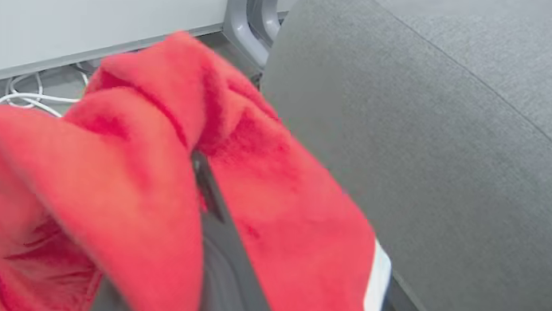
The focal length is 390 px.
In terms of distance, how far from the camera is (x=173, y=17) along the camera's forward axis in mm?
710

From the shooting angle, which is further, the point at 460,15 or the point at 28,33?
the point at 28,33

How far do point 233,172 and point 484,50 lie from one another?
0.35 m

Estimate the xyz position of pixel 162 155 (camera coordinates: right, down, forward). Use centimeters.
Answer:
(-2.2, 0.0, 7.3)

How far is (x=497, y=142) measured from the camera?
0.36 metres

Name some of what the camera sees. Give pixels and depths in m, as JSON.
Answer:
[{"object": "red garment", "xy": [125, 197], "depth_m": 0.067}]

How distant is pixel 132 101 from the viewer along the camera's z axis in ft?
0.26

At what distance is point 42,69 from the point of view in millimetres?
621

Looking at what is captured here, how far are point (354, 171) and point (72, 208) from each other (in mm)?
439

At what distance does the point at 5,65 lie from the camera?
0.57 m

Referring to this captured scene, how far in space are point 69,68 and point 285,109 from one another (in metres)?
0.46

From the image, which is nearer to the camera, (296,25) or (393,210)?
(393,210)

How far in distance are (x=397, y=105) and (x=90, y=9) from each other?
49.8 cm

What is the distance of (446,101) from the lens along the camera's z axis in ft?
1.26

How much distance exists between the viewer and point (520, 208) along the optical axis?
13.80 inches

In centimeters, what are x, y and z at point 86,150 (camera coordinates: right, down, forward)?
(-3.7, -0.1, 7.1)

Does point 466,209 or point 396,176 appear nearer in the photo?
point 466,209

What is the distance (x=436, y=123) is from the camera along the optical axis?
1.276ft
